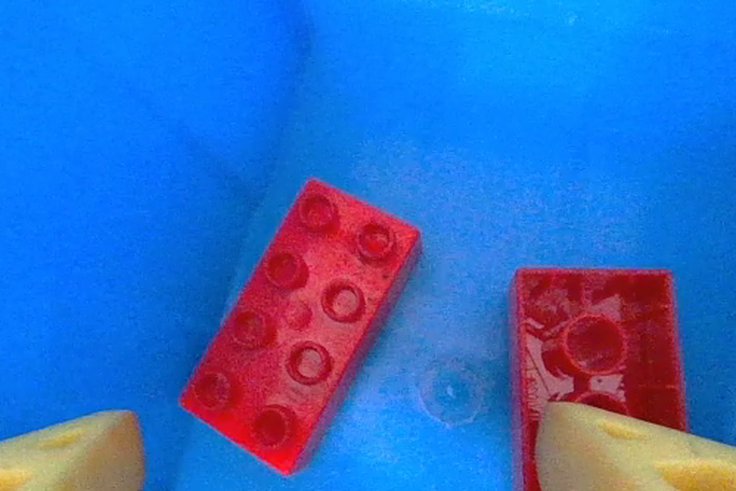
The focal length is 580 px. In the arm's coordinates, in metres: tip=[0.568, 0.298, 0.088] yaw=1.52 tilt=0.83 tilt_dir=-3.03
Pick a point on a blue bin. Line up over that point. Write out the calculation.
Blue bin: at (543, 61)
Spot straight below the gripper: (377, 437)
Error right in the picture ≈ 0.052 m
Error up in the picture ≈ 0.099 m
Picture right, in the arm's axes = (cos(yaw), sin(yaw)) = (cos(1.52), sin(1.52)) = (0.051, 0.999)
Picture up, in the arm's axes = (-sin(yaw), cos(yaw)) = (-0.999, 0.051)
Move = error right · picture right + error up · picture up = 0.052 · (0.051, 0.999) + 0.099 · (-0.999, 0.051) = (-0.096, 0.057) m
Target = tip + move = (0.568, 0.298) + (-0.096, 0.057) = (0.472, 0.355) m
Length of the move = √((-0.096)² + 0.057²) = 0.112 m
Lined up already (within 0.02 m)? 0.112 ≥ 0.02, so no
